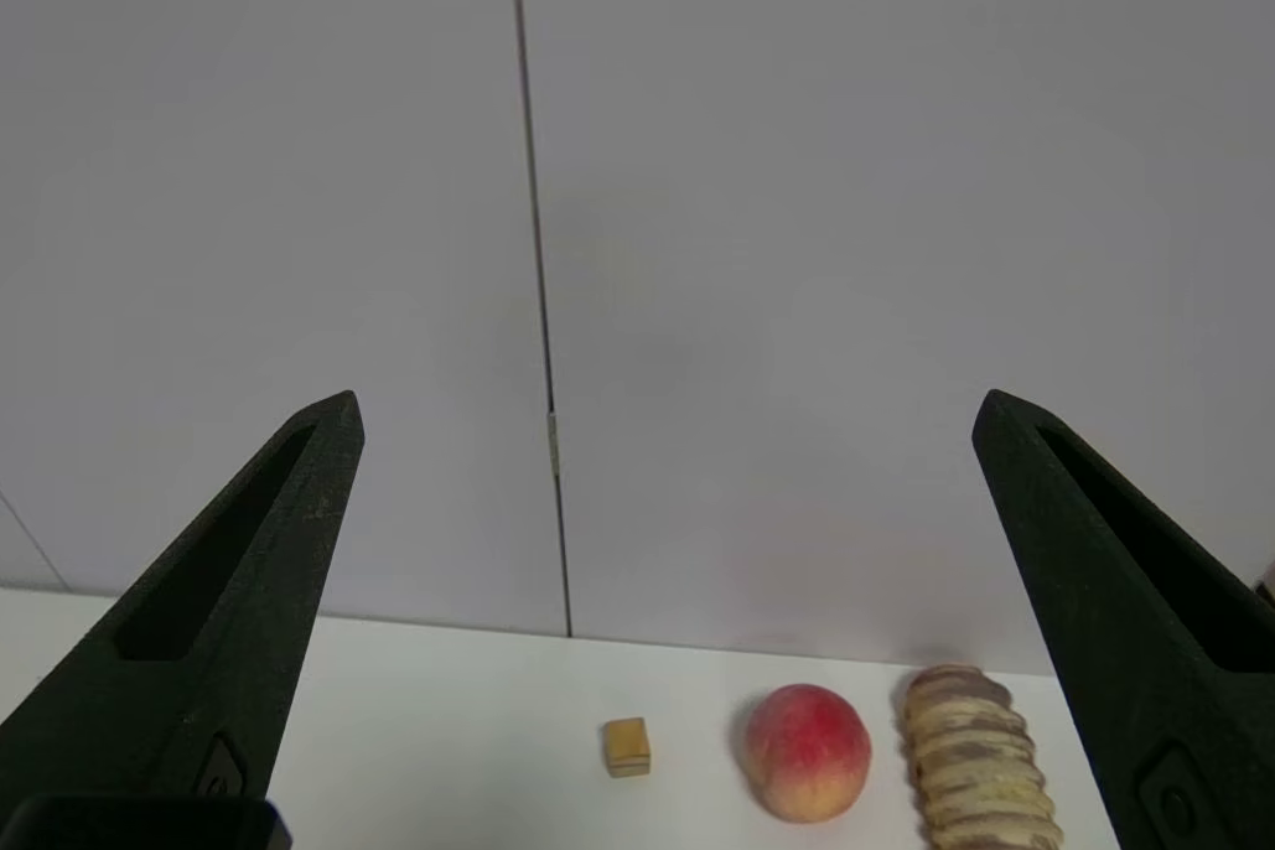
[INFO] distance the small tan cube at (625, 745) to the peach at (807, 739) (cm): 11.3
